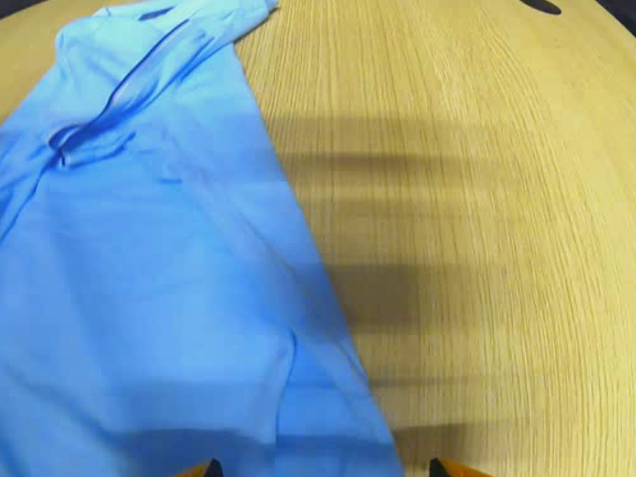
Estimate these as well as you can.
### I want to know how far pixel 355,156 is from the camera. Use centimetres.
22.6

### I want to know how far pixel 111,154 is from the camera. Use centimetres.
22.5

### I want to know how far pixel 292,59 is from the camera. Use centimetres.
27.8

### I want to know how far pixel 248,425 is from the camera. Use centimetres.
15.3

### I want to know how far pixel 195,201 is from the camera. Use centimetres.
20.8

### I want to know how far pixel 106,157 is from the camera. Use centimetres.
22.6

